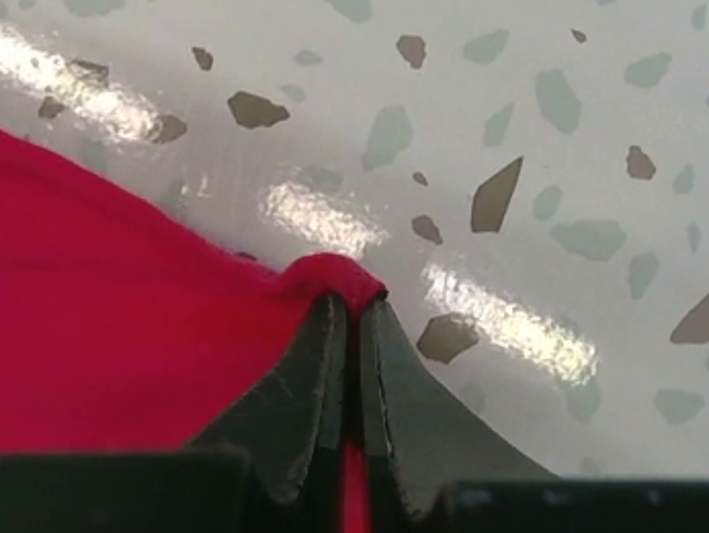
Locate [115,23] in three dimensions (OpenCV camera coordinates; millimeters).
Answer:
(-76, -77, 252)

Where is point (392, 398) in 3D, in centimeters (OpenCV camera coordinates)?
(0.5, 1.6, 9.7)

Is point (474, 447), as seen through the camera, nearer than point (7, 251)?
Yes

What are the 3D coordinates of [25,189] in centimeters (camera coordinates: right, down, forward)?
(-10.5, -2.5, 25.6)

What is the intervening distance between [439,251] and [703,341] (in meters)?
0.09

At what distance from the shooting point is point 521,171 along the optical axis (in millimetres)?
247

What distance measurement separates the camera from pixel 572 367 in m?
0.25

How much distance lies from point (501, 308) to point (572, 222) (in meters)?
0.03

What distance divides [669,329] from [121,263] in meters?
0.17

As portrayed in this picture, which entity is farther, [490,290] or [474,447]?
[490,290]

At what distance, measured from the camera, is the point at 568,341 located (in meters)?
0.25

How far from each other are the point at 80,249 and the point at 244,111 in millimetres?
68

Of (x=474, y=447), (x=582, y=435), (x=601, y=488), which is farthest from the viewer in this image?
(x=582, y=435)

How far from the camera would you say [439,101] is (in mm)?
248

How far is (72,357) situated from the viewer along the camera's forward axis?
254mm

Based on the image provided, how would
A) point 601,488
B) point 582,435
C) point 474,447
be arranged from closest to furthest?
point 601,488, point 474,447, point 582,435

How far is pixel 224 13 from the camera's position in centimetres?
25.1

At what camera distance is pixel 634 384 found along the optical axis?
0.24 m

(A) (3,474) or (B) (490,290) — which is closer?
(A) (3,474)

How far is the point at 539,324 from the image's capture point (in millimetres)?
246

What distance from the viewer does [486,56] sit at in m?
0.25

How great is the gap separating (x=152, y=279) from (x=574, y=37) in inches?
5.99

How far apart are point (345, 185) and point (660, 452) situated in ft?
0.41
